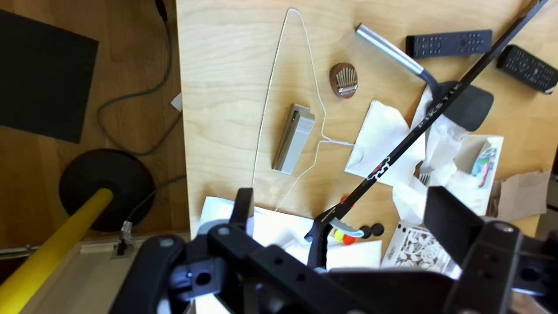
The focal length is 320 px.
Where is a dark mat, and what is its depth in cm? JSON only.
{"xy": [41, 74], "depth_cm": 116.0}
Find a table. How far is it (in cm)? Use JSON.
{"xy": [222, 87], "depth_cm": 58.7}
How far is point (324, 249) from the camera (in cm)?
59.1
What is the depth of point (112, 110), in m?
1.25
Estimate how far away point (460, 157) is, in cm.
71.7
